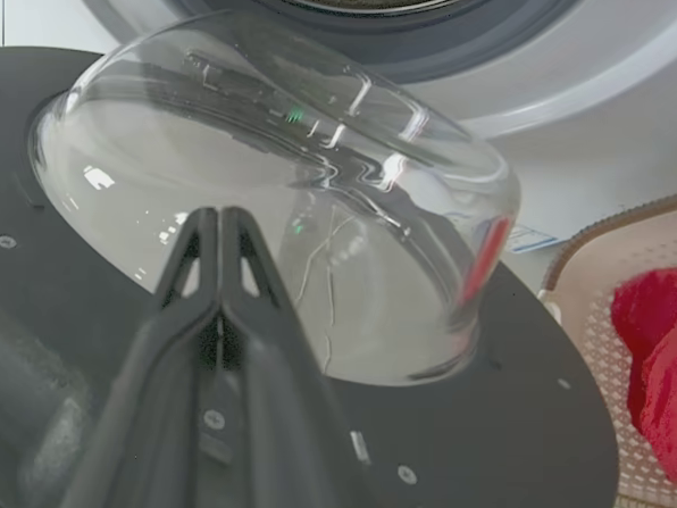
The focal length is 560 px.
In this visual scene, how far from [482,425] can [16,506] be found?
0.185 metres

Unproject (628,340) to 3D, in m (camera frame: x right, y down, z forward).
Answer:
(0.268, 0.079, 0.613)

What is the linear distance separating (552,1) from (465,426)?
1.059 ft

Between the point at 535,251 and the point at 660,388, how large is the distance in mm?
313

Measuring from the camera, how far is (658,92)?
48.2cm

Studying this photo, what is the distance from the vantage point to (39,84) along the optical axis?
0.932ft

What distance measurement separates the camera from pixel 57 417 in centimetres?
16.4

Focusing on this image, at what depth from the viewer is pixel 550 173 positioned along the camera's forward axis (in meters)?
0.612

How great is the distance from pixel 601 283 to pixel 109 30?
52.9cm

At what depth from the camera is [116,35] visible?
482mm

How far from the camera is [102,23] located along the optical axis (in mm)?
465

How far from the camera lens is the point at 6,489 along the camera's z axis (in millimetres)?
153

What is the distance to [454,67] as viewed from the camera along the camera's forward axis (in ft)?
1.666

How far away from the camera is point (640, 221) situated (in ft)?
1.792

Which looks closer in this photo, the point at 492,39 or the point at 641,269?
the point at 492,39

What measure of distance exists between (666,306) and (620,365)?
0.225ft

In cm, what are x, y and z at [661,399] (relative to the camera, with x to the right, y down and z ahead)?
(24.9, 11.2, 51.8)

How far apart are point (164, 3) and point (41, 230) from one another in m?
0.334

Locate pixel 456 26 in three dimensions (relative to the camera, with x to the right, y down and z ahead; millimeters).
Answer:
(99, -195, 496)
